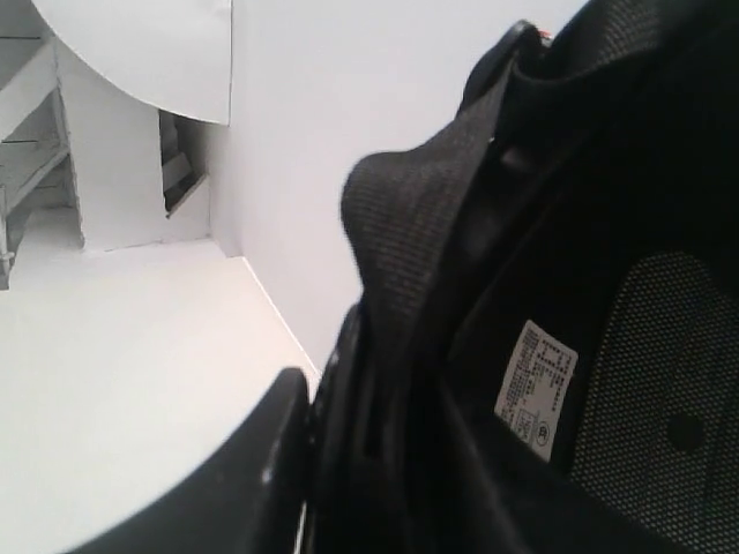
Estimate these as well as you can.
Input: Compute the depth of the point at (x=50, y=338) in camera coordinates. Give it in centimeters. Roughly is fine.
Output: 152 cm
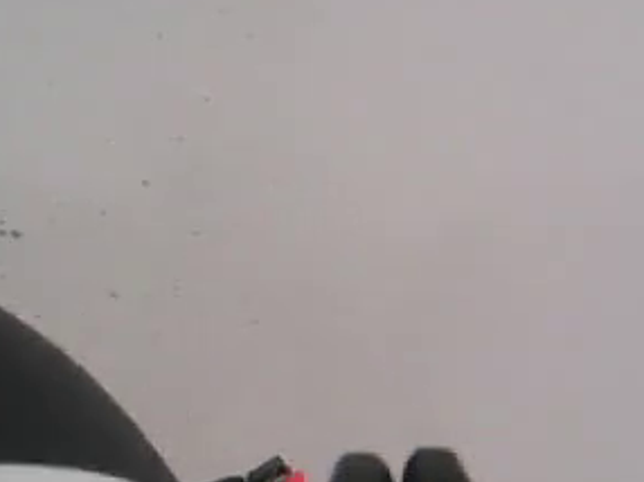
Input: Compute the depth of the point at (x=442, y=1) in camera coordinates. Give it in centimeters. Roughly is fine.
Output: 55 cm
